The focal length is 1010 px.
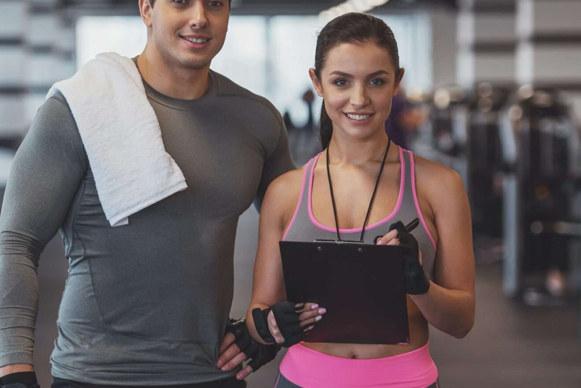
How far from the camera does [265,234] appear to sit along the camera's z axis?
1.98 meters

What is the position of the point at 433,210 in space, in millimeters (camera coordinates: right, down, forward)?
(268, 31, 1912)

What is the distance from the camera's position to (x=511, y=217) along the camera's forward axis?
774cm

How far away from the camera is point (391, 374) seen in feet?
6.10

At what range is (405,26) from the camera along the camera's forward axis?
27.1 m

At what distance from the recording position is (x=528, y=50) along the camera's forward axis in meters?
14.7

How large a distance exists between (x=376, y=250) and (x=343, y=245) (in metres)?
0.06

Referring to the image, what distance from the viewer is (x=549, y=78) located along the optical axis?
1461 centimetres

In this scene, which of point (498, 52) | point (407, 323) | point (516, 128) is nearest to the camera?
point (407, 323)

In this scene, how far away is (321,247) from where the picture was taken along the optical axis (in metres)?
1.75

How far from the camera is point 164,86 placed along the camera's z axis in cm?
206

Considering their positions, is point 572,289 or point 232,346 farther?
point 572,289

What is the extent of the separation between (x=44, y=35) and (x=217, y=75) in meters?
19.0

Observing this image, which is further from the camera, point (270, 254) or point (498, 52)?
point (498, 52)

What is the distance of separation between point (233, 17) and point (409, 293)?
26.0m

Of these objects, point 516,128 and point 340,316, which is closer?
point 340,316

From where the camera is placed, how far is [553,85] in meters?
14.6

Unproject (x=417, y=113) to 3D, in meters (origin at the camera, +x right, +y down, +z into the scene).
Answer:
(1.64, -1.04, 13.19)

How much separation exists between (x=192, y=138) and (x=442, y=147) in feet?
26.7

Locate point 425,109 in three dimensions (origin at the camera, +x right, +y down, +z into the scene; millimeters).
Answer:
(1954, -1232, 14782)

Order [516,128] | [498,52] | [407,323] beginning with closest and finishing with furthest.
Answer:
[407,323]
[516,128]
[498,52]

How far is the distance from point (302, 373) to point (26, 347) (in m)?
0.52

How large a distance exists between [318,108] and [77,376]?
781 mm
